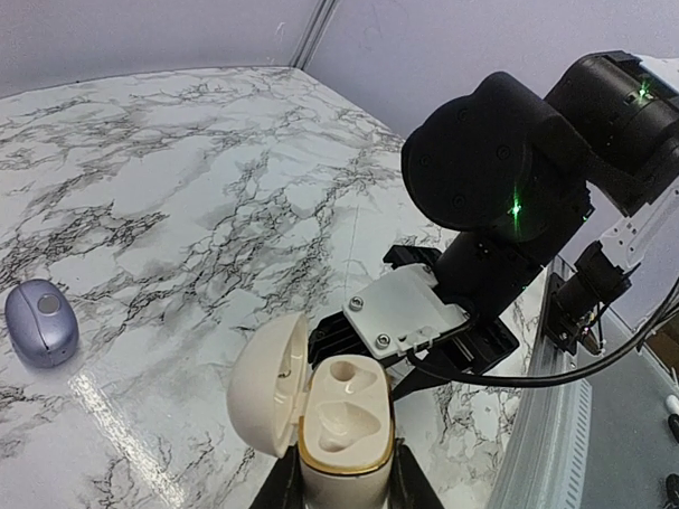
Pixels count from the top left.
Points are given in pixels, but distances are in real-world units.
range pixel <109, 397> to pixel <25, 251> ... 14.6 centimetres.
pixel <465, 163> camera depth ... 14.4 centimetres.
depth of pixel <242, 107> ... 54.9 centimetres.
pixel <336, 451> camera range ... 7.4 centimetres.
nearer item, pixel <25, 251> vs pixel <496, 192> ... Pixel <496, 192>.
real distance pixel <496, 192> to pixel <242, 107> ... 50.8 centimetres.
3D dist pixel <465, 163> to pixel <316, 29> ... 83.0 centimetres.
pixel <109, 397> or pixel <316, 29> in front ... Pixel <109, 397>.
